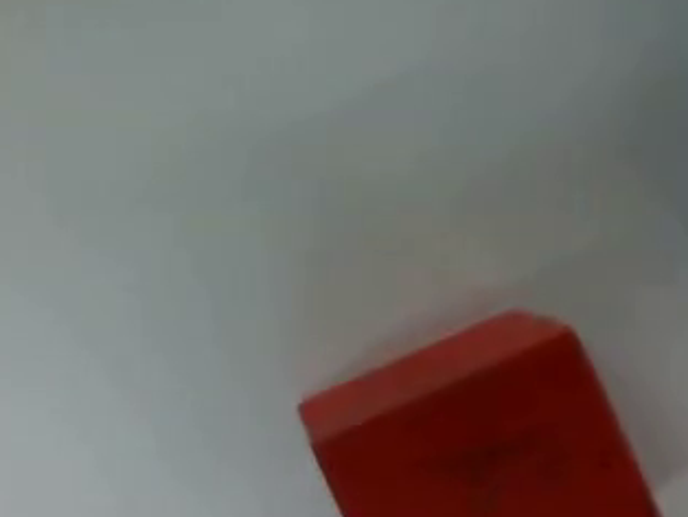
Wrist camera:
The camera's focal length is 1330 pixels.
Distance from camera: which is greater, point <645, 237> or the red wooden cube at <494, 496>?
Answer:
point <645, 237>
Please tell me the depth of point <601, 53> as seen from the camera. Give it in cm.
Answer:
26.9 cm
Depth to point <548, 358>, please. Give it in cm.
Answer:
22.1 cm
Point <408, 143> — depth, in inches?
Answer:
10.4 in
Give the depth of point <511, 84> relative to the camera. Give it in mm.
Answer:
267 mm
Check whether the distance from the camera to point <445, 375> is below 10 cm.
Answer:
no
